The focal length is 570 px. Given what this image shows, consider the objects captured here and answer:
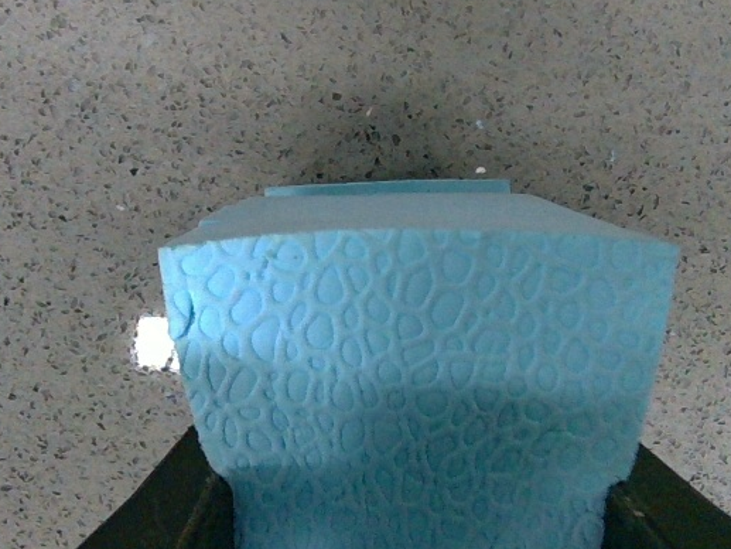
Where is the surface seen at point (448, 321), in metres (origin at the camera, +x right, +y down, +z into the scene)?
(0.010, 0.006, 0.067)

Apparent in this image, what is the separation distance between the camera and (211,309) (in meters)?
0.067

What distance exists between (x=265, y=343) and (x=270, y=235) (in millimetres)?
13

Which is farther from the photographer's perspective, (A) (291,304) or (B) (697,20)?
(B) (697,20)

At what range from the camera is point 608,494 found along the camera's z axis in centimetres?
7.1

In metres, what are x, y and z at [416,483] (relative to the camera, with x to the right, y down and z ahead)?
(0.006, 0.026, 0.071)

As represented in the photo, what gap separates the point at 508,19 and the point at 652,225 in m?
0.089

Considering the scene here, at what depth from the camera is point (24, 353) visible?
7.36 inches

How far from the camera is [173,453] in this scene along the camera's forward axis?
0.239ft

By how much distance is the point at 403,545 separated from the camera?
73mm

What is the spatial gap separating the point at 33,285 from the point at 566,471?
0.587 feet

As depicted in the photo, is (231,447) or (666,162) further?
(666,162)

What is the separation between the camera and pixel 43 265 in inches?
7.25

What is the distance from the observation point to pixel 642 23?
19.6 cm

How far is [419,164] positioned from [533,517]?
0.138 metres

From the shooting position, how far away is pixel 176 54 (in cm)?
18.1

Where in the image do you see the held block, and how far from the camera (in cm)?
(419, 396), 6.9 cm
